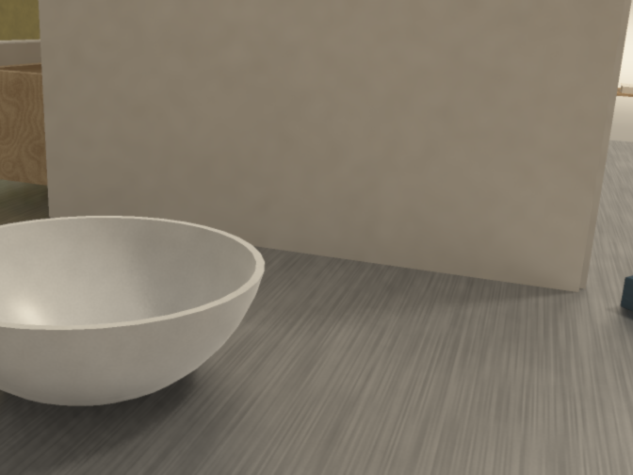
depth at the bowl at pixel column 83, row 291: 31.3 centimeters
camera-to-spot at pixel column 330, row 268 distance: 40.3 centimeters
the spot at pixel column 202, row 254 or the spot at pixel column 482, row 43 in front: the spot at pixel column 202, row 254
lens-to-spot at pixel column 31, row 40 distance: 54.2 centimeters
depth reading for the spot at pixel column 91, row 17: 42.6 centimeters
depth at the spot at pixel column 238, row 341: 30.9 centimeters
